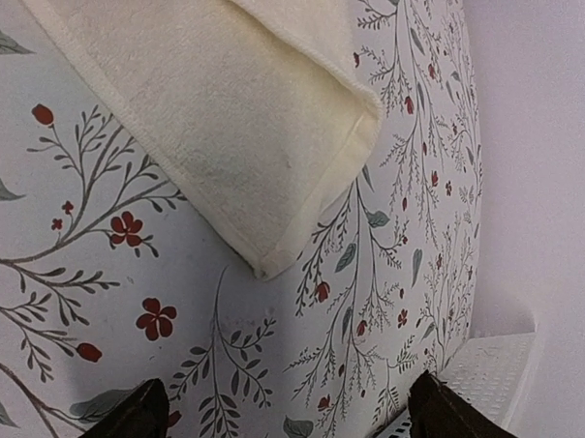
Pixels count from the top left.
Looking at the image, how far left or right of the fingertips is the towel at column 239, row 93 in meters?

0.021 m left

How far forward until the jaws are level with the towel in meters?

Around 0.084 m

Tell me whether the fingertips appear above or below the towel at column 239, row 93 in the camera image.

Below

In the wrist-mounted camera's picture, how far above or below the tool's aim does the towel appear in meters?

0.083 m up

